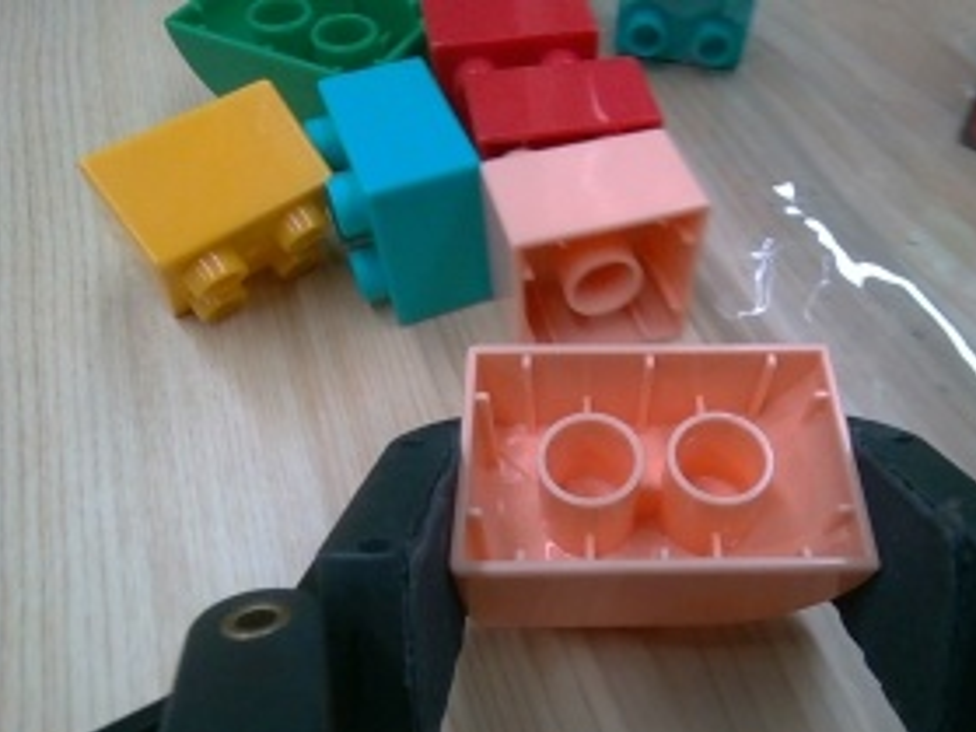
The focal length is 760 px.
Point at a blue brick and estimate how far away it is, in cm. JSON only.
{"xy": [390, 141], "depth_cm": 12.1}
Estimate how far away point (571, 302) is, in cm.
12.5
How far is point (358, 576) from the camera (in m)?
0.066
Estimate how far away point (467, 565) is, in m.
0.078
